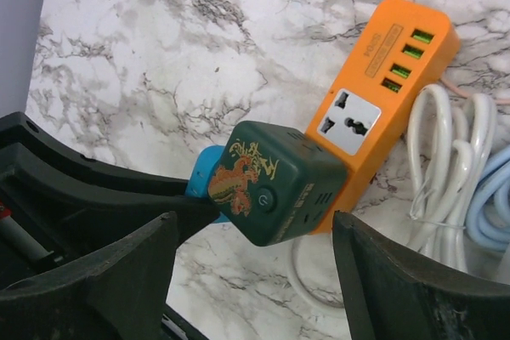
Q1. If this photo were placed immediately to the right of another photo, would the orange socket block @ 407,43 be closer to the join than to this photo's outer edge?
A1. No

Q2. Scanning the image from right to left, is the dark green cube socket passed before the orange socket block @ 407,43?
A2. No

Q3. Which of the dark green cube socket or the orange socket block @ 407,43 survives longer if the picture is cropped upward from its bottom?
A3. The orange socket block

